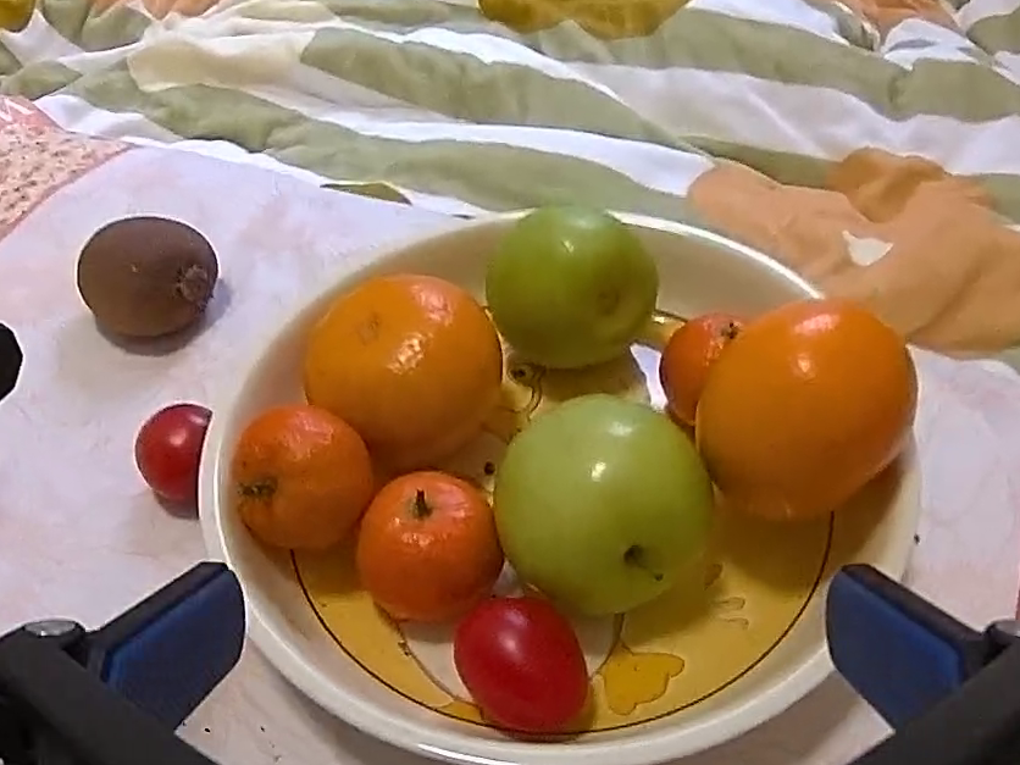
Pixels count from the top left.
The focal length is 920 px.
If this image were shown on a transparent display and viewed from its back, is the glossy red tomato at column 517, row 654 to the left or right of the brown kiwi?
Answer: Left
Turn the image a quarter turn anticlockwise: which of the brown kiwi or the glossy red tomato at column 517, row 654 is then nearer the left-hand edge?
Answer: The brown kiwi
If I want a cropped picture showing the glossy red tomato at column 517, row 654 without the brown kiwi, should I cut from the right or left side?
Answer: Left
